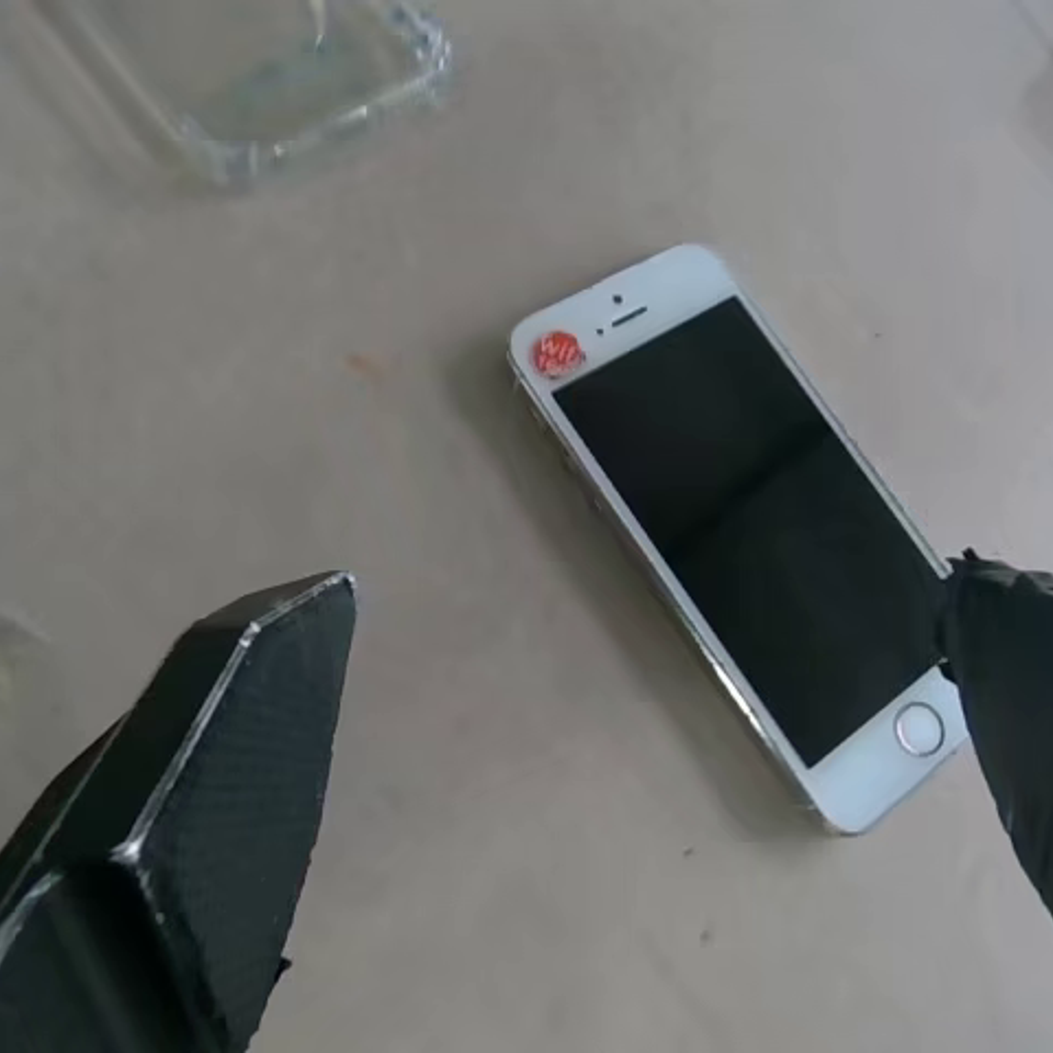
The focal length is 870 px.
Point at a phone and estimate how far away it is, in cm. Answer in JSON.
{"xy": [742, 516], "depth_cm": 17.8}
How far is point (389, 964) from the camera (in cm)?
14.0
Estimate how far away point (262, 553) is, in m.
0.158
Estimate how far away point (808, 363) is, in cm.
19.7
